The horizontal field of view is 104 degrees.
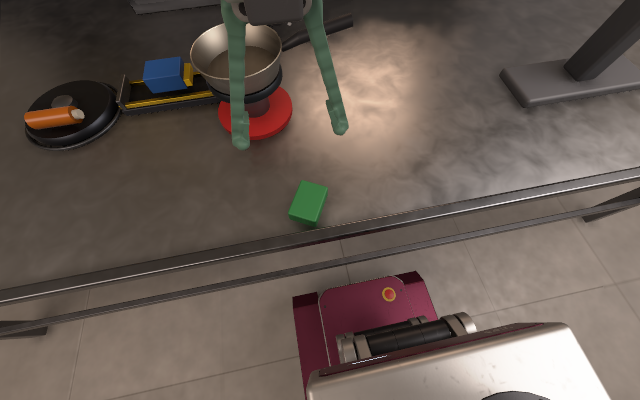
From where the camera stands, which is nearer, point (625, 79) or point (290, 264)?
point (625, 79)

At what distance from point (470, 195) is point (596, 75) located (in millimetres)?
445

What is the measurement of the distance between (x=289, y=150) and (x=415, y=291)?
0.76 m

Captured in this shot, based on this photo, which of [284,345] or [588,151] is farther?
[284,345]

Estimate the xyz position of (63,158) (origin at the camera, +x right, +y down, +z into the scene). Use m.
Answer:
(-0.556, -0.090, 0.543)

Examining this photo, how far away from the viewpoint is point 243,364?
40.82 inches

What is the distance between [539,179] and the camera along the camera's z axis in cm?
50.7

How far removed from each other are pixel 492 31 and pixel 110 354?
1.82 meters

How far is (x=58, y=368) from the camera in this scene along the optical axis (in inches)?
40.88

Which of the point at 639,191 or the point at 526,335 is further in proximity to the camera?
the point at 639,191

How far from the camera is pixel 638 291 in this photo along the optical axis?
1.14m

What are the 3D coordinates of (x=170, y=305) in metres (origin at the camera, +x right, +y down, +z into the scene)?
(-0.679, 0.479, 1.137)

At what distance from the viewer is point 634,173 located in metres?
0.48

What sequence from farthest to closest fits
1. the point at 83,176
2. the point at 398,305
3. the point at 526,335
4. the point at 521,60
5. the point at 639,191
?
1. the point at 639,191
2. the point at 398,305
3. the point at 521,60
4. the point at 83,176
5. the point at 526,335

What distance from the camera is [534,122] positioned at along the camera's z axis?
570 millimetres

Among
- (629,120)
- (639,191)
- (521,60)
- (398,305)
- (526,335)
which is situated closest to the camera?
(526,335)

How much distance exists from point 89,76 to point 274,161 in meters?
0.57

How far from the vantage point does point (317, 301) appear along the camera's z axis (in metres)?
0.96

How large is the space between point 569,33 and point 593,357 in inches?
48.86

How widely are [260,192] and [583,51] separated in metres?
0.78

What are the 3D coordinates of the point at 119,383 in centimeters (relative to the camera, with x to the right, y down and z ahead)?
(-81.2, 74.3, 101.4)

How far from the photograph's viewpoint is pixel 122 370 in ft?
3.39

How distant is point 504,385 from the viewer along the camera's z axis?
0.814 feet
